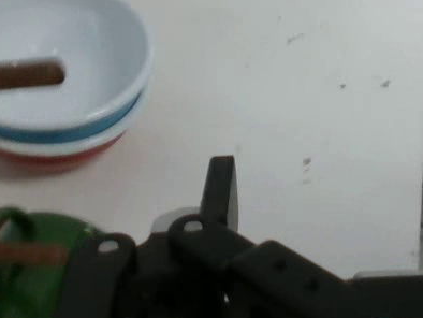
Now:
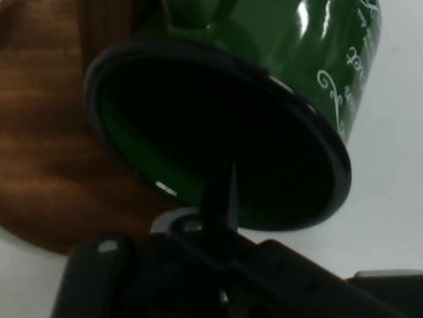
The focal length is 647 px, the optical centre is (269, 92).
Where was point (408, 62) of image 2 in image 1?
hidden
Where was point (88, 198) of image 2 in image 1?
out of view
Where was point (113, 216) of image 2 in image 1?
out of view
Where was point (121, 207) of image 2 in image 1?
out of view
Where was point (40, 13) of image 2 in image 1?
out of view
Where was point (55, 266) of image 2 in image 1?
out of view
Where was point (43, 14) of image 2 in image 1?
out of view
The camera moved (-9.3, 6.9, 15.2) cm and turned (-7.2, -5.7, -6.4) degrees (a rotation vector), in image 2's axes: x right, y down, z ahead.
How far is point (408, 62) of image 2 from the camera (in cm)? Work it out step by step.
In image 1: hidden, so can't triangulate
Depth by eye ≈ 36.4 cm
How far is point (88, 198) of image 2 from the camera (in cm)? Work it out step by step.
In image 1: out of view, so can't triangulate
Depth by eye ≈ 27.6 cm
